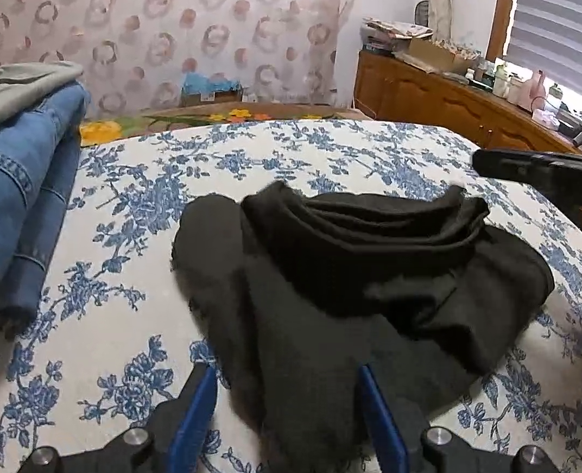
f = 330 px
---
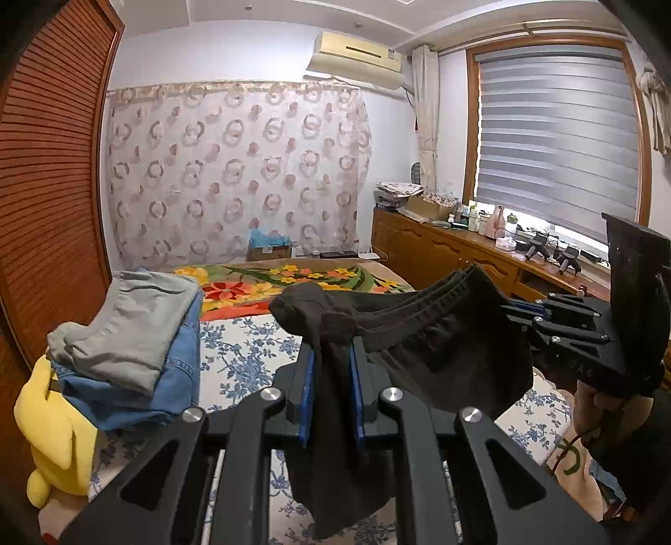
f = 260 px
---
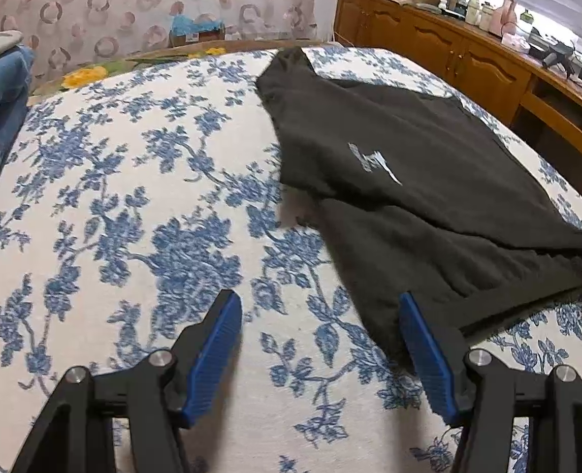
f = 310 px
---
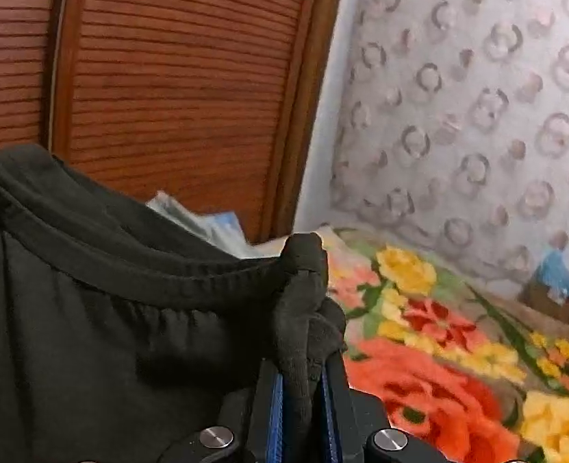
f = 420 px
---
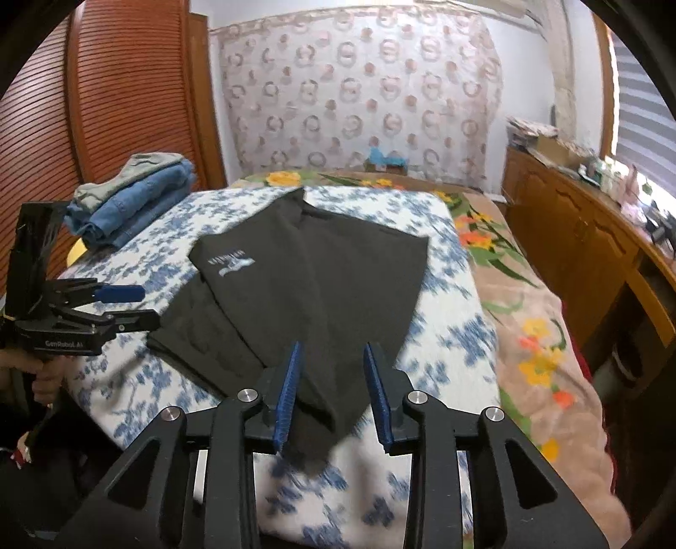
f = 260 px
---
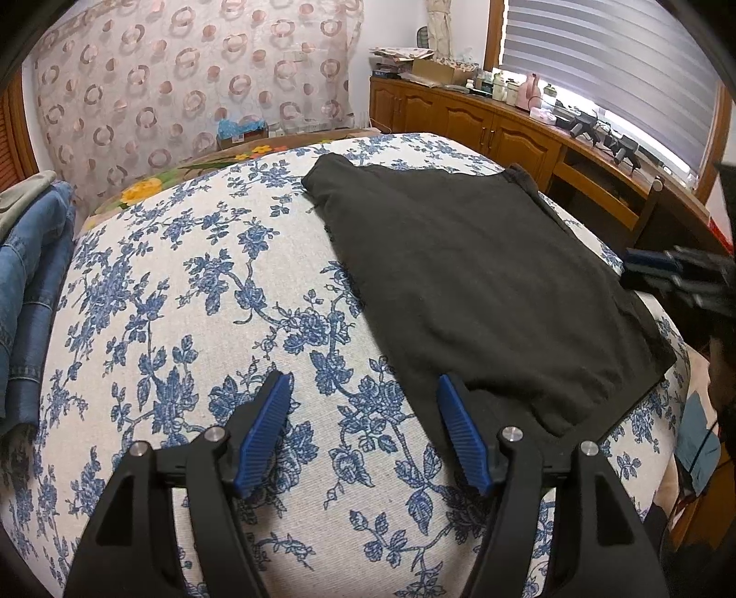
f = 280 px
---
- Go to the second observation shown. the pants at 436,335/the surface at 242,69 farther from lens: The surface at 242,69.
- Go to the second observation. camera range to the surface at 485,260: 1346 mm.
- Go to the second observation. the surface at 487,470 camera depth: 42 mm.
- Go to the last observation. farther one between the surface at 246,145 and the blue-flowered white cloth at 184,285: The surface at 246,145.
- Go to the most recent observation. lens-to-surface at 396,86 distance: 1487 mm.
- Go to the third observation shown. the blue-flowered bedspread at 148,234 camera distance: 161 mm.
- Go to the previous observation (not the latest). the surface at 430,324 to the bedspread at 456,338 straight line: 26 mm.
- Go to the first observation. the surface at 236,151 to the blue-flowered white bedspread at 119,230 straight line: 145 mm.
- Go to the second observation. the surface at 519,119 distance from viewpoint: 1238 mm.
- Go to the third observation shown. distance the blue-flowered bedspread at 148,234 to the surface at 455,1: 1969 mm.
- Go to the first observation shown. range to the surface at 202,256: 167 mm.
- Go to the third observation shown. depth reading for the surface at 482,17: 1104 mm.
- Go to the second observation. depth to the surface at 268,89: 1613 mm.
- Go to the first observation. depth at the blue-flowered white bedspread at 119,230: 207 mm.
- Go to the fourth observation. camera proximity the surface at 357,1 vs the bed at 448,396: The bed at 448,396.
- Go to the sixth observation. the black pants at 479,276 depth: 156 mm.
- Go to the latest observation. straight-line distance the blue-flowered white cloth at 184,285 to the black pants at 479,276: 187 mm.
